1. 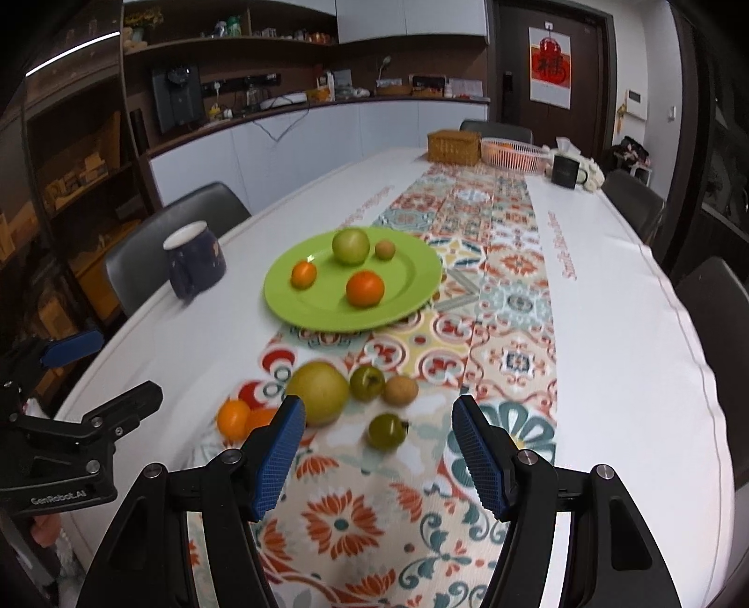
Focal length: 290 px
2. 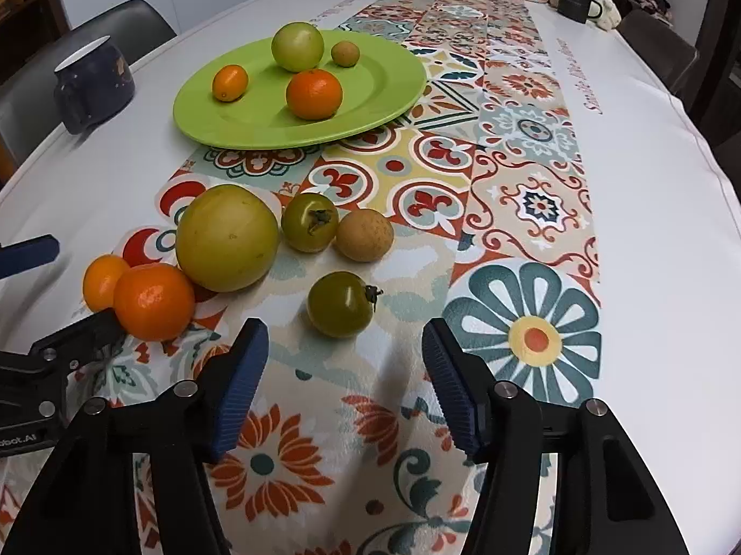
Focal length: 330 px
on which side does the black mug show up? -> left
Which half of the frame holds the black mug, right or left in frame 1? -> left
